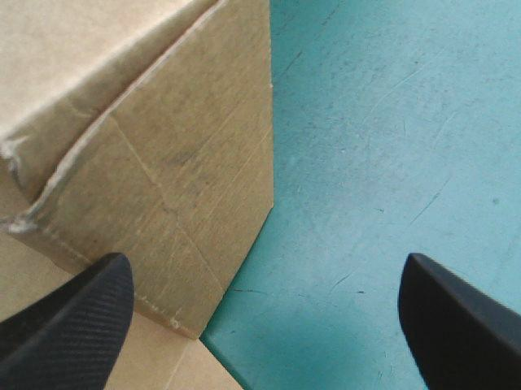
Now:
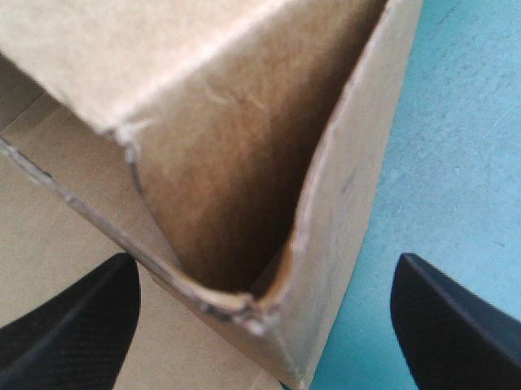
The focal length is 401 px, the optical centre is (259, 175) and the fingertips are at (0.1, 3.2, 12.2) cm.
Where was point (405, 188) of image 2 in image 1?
[303, 171]
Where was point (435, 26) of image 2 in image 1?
[319, 27]
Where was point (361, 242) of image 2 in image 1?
[264, 218]
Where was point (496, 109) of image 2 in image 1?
[372, 98]
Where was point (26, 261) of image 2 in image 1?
out of view
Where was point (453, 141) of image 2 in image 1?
[339, 127]
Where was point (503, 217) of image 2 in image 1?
[381, 187]
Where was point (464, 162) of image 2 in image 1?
[348, 145]
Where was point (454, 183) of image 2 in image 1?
[342, 162]
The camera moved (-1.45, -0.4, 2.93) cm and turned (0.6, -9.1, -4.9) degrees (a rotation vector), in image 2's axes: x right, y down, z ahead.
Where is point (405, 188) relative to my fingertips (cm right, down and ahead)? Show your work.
In image 1: (303, 171)
Lens distortion: small
With the camera's turn undone = (303, 171) rotated by (-0.6, 9.1, 4.9) degrees = (369, 182)
Disparity in x = 369 - 405 = -36 px
Pixels from centre = 369 - 259 = 110 px
Depth = (focal length * move right - pixels from centre * move ahead) / disparity = (401 * (-1.45) - 110 * 2.93) / (-36) = (-581.45 - 322.3) / (-36) = -903.75 / (-36) = 25.1 cm
Right of the camera = (x - centre x) * depth / focal length = (405 - 259) * 25.1 / 401 = 9.1 cm
Down from the camera = (y - centre y) * depth / focal length = (188 - 175) * 25.1 / 401 = 0.8 cm
From the fingertips = (right, down, depth) - fingertips = (9.1, 0.8, 25.1) - (0.1, 3.2, 12.2) = (9.0, -2.4, 12.9) cm
Is that point where the fingertips would close? no
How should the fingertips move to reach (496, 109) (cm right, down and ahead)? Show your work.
In image 1: (372, 98)
Lens distortion: small
With the camera's turn undone = (372, 98) rotated by (-0.6, 9.1, 4.9) degrees = (451, 111)
Disparity in x = 451 - 496 = -45 px
Pixels from centre = 451 - 259 = 192 px
Depth = (focal length * move right - pixels from centre * move ahead) / disparity = (401 * (-1.45) - 192 * 2.93) / (-45) = (-581.45 - 562.56) / (-45) = -1144.01 / (-45) = 25.4 cm
Right of the camera ≈ 14.8 cm
Down from the camera ≈ -4.2 cm
From the fingertips = (right, down, depth) - fingertips = (14.8, -4.2, 25.4) - (0.1, 3.2, 12.2) = (14.7, -7.4, 13.2) cm
Is that point where the fingertips would close? no
